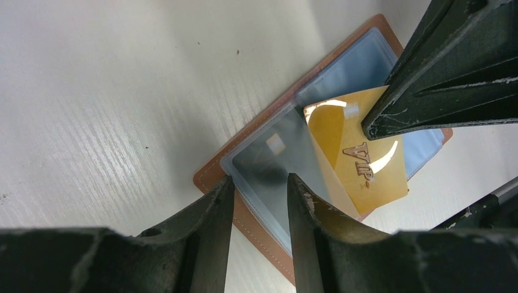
- Euclidean distance, fingertips → the gold card located at column 366, row 161? Answer in a sentence.
- The gap from the gripper tips to the gold card located at column 366, row 161 is around 7 centimetres.
